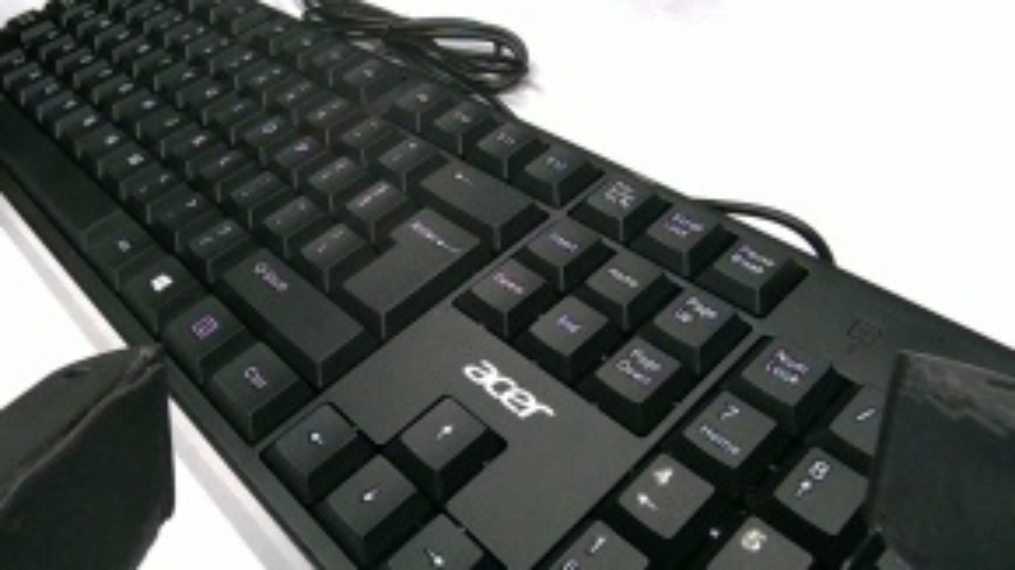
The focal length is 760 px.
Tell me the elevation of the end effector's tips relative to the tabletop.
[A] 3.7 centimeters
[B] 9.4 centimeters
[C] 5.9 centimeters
[C] 5.9 centimeters
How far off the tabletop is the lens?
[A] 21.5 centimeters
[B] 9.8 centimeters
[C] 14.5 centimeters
[C] 14.5 centimeters
